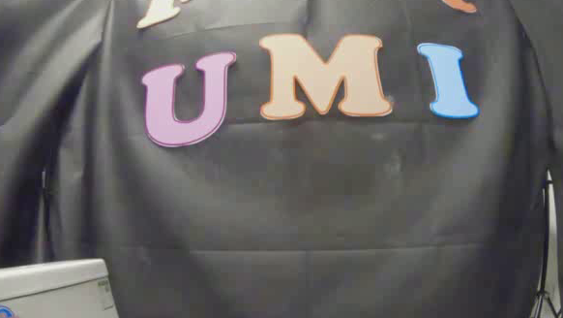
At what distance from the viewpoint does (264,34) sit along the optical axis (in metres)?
0.926

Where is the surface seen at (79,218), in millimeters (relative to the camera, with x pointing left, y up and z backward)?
(592, -149, -773)

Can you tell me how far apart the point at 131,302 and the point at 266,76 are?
2.650 feet

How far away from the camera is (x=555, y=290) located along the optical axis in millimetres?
657

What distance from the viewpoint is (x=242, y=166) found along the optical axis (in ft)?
2.639

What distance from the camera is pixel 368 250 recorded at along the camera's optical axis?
2.336 feet

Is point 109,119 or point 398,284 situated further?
point 109,119

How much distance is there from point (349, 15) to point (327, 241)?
802 millimetres

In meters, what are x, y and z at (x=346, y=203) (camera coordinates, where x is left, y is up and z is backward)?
(-0.158, -0.121, -0.754)

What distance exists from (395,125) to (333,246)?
15.65 inches

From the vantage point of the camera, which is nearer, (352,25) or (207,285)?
(207,285)

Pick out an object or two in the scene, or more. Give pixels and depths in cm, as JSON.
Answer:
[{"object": "black cloth wall", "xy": [330, 218], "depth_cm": 74.4}, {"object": "tripod stand", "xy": [544, 305], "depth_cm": 68.6}]

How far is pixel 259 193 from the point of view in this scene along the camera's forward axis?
77.8cm

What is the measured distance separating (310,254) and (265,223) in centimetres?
13.8

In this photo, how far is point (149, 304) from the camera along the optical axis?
0.729 metres

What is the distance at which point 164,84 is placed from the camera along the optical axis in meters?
0.912

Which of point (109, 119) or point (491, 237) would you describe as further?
point (109, 119)

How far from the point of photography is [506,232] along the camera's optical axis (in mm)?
687
